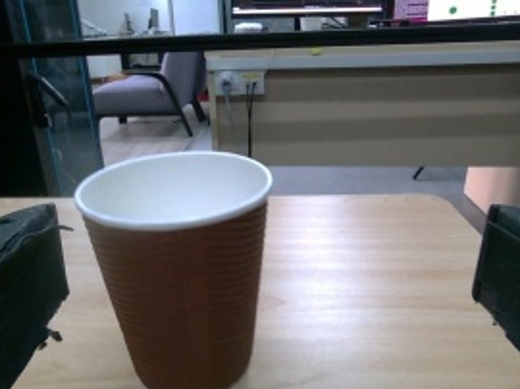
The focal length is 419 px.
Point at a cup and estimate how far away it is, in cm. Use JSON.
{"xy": [176, 270], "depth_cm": 16.1}
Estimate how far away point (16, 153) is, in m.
1.385
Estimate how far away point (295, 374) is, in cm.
22.4
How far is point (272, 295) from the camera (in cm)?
28.9
